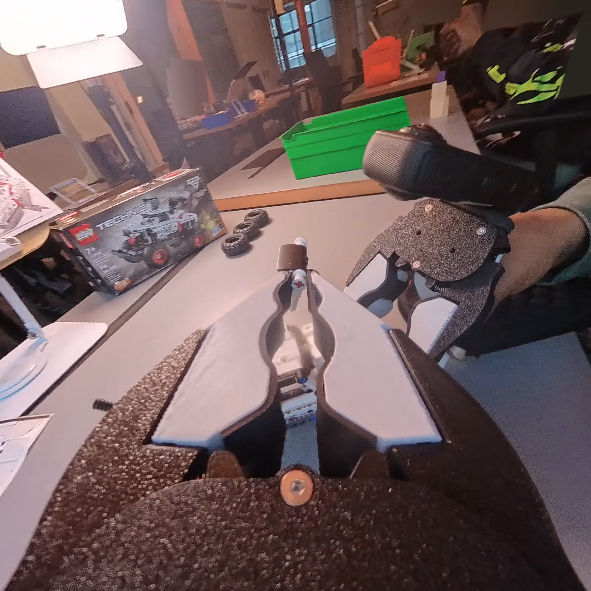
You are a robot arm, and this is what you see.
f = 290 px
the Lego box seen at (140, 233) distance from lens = 0.556 meters
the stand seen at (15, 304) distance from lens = 0.439 meters
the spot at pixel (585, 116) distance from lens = 0.673 meters
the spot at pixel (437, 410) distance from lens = 0.068 meters
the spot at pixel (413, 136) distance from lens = 0.132 meters
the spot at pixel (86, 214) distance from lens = 0.517 meters
